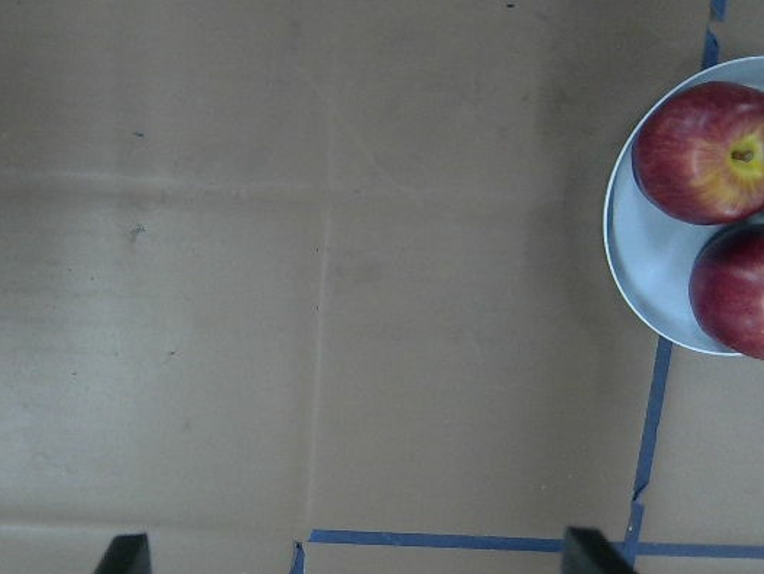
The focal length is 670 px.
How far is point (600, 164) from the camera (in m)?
0.425
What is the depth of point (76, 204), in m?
0.425
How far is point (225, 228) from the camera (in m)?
0.429
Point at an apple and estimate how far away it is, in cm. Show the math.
Pixel: (697, 151)
Opposite edges: (697, 85), (697, 223)
Apparent size = 223 - 85 = 138 px
True size ~ 7.6 cm
Distance = focal length * true size / apparent size = 670 * 7.6 / 138 = 36.9 cm
